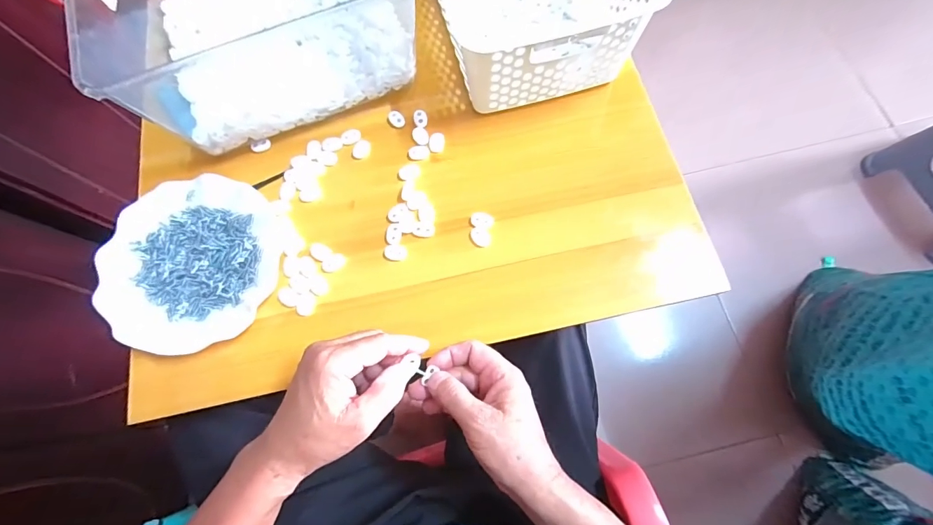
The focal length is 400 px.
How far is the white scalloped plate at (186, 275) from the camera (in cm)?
41.1
